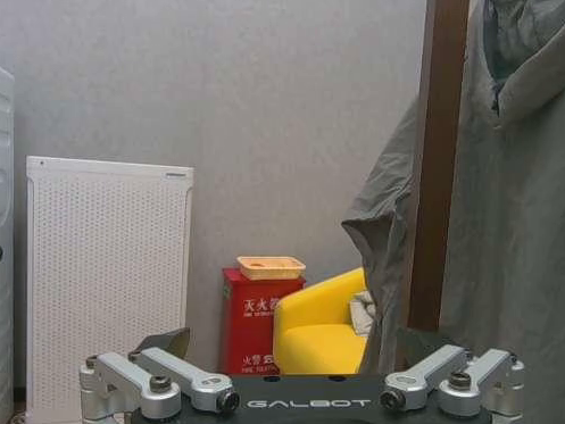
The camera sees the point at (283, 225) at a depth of 1.83 meters.
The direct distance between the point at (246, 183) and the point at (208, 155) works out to 0.18 meters.
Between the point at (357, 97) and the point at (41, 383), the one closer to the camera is the point at (41, 383).
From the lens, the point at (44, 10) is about 1.49 meters away.
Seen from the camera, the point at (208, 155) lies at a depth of 1.71 meters.
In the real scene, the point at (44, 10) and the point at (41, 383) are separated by 1.19 meters, point to point.
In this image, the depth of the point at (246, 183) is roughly 1.77 meters.
